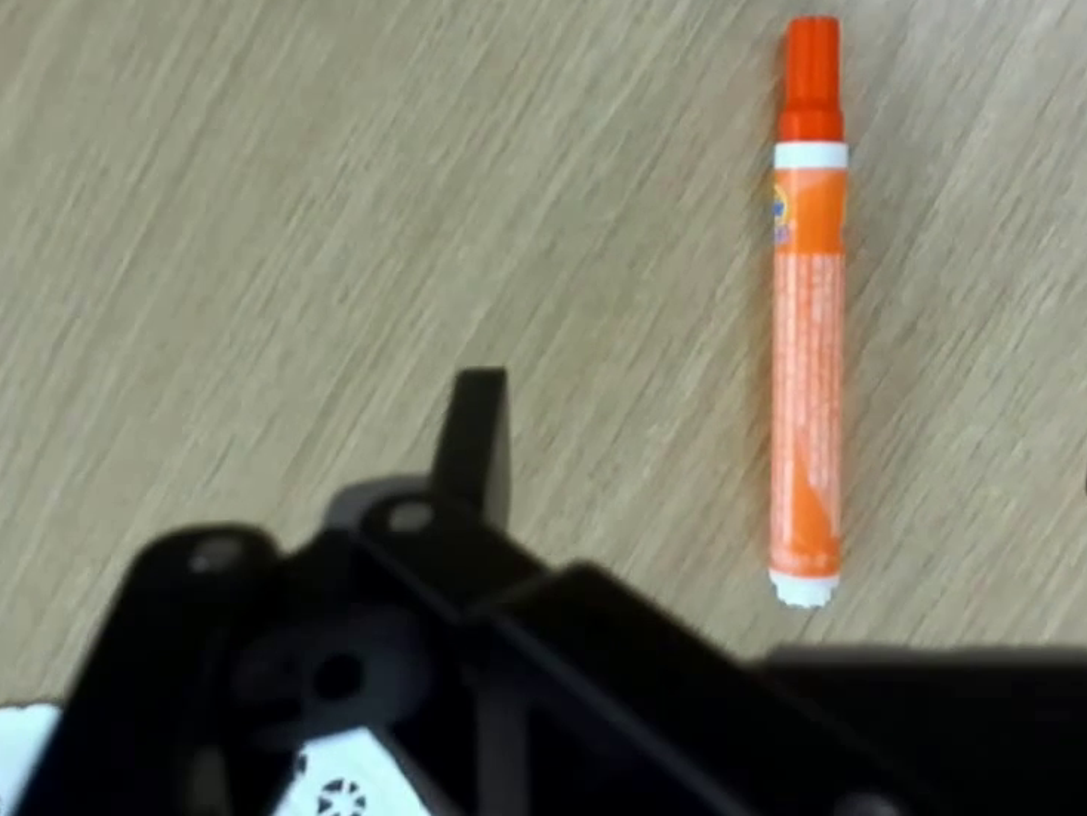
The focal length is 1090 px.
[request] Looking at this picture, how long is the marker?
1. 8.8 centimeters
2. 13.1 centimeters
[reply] 2.
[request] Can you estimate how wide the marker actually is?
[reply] 1.6 centimeters
